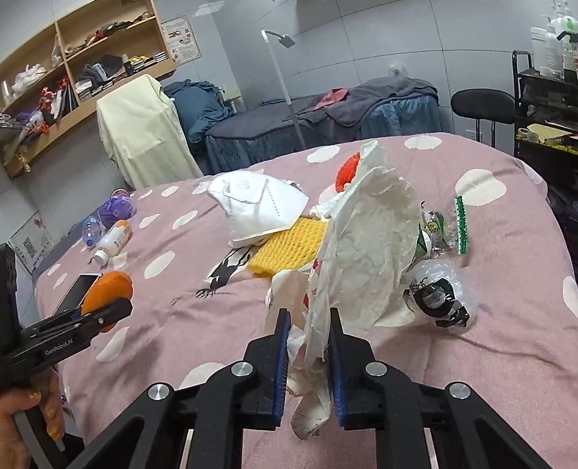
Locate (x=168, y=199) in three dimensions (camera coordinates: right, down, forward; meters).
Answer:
(-0.383, -0.115, 0.813)

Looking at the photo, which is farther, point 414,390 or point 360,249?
point 360,249

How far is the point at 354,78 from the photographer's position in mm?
1471

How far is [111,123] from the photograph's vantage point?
4.159 ft

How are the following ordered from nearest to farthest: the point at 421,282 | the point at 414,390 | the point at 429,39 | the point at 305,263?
the point at 414,390 → the point at 421,282 → the point at 305,263 → the point at 429,39

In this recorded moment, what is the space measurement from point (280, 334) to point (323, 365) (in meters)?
0.022

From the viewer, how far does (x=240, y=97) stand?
8.846 ft

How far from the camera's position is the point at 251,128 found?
1433mm

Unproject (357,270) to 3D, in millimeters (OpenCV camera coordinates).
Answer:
(32, 17, 124)

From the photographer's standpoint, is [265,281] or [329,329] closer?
[329,329]

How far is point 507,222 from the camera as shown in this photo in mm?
213

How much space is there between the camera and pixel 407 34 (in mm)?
1006

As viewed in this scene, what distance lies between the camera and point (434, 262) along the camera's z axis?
0.586 feet

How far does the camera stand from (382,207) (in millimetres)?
128

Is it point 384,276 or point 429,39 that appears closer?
point 384,276

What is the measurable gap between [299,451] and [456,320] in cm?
13.3

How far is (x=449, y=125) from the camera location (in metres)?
1.130

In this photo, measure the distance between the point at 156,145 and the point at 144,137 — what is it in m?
0.088

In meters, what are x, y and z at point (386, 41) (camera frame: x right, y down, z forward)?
(0.490, -1.043, 1.129)

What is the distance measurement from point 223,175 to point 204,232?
0.560ft

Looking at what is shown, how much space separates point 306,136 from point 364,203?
87.2 cm

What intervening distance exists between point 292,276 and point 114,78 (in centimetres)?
210.4

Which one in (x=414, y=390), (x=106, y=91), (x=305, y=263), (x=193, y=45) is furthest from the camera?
(x=193, y=45)
